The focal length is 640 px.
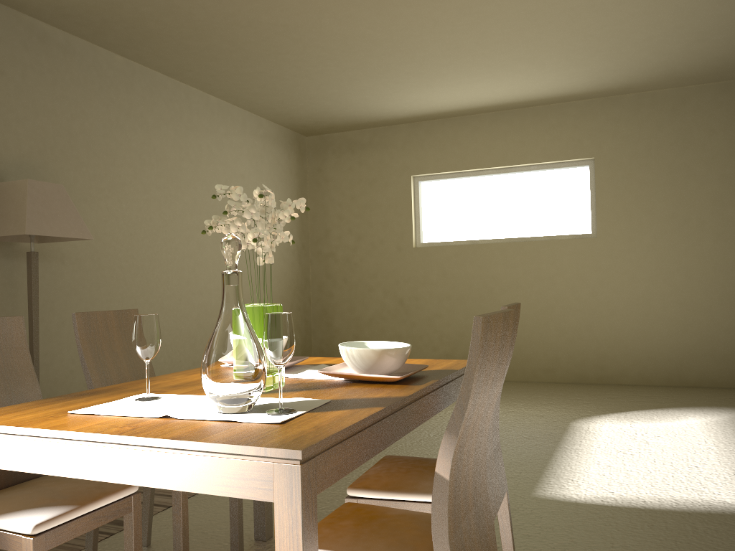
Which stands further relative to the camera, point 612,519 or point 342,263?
point 342,263

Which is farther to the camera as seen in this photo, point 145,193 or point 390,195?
point 390,195

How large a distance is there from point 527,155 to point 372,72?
2.19 meters

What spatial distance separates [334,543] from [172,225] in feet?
15.0

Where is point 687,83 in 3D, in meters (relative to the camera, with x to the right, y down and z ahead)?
(3.15, -1.89, 6.25)

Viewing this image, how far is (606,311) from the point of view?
662 cm

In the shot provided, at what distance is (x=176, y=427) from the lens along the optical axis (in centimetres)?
138

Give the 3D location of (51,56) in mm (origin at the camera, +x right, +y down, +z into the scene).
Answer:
(-2230, -1547, 4489)

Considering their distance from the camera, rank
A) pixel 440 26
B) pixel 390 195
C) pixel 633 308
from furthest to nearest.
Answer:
pixel 390 195 → pixel 633 308 → pixel 440 26

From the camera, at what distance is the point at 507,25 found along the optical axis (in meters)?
4.72

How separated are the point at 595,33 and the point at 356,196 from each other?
351 centimetres

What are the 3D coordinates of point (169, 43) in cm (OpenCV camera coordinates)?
(-152, -178, 488)

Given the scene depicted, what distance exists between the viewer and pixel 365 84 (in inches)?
236

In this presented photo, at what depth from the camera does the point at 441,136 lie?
24.0 feet

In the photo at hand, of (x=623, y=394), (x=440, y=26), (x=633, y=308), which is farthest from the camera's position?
(x=633, y=308)

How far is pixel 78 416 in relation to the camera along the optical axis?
1.54 meters

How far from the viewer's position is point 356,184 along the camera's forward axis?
7.73 m

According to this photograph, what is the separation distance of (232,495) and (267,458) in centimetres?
11

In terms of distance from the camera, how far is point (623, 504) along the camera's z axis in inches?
121

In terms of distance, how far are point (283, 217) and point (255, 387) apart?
1.79ft

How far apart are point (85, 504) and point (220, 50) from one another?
13.3ft

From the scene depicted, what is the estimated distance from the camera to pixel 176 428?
1.37m

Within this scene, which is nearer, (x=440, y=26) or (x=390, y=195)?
(x=440, y=26)
